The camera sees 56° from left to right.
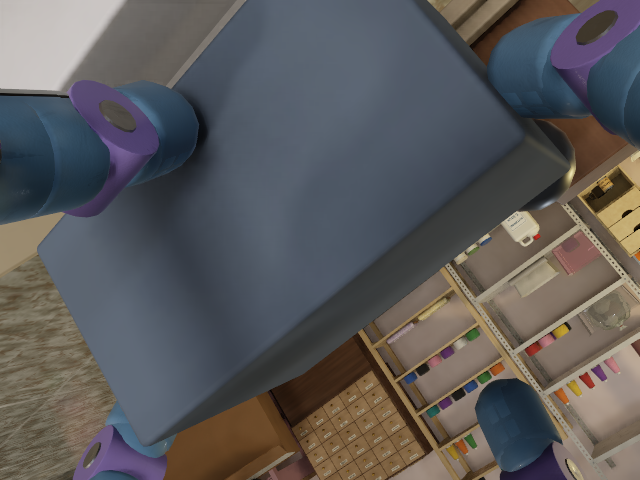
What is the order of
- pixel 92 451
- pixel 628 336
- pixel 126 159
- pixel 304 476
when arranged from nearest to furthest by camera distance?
pixel 126 159
pixel 92 451
pixel 628 336
pixel 304 476

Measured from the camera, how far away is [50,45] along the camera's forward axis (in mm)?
186

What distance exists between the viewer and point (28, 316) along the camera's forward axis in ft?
6.561

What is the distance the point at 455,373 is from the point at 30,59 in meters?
4.969

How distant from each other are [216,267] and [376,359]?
4.841 metres

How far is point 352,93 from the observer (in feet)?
0.438

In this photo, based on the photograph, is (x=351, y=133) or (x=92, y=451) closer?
(x=351, y=133)

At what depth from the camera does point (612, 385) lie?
432.9 centimetres

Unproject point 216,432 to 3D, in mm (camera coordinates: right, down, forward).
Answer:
(-657, 1222, 3859)

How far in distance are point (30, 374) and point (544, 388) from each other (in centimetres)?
337.2

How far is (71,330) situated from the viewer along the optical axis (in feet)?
7.438

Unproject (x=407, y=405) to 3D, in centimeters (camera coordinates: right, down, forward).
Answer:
(68.2, 129.0, 473.7)

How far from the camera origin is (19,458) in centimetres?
321.6

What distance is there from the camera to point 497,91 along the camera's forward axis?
0.452ft

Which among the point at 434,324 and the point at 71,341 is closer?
the point at 71,341

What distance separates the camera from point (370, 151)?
0.132m

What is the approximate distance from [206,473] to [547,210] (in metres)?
3.048

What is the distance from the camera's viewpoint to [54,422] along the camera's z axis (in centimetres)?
304.1

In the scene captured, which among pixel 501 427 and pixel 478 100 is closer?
pixel 478 100

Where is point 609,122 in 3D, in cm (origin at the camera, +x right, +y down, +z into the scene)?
(5.1, -2.1, 10.7)

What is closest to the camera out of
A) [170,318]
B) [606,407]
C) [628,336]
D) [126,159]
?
[126,159]

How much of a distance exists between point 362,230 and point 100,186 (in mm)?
55

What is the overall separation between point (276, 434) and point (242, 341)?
386.1cm
